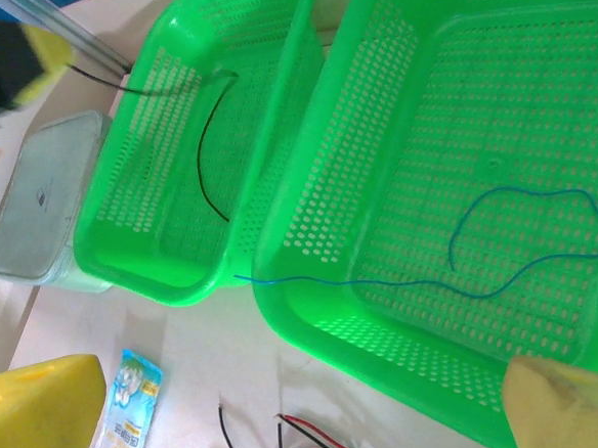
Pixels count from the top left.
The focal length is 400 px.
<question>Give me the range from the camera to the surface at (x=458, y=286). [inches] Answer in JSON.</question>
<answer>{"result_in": 12.6}</answer>
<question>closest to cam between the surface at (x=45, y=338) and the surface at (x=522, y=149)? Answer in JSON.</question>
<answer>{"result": "surface at (x=522, y=149)"}</answer>
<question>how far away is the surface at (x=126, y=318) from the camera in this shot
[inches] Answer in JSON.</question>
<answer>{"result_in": 21.1}</answer>
